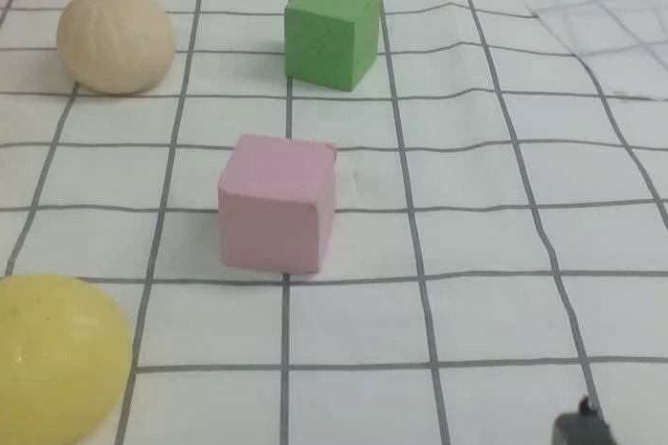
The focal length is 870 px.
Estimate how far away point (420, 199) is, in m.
0.342
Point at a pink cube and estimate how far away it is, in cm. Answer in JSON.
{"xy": [277, 181], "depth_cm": 29.4}
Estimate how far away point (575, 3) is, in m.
0.466
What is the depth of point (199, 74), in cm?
40.7
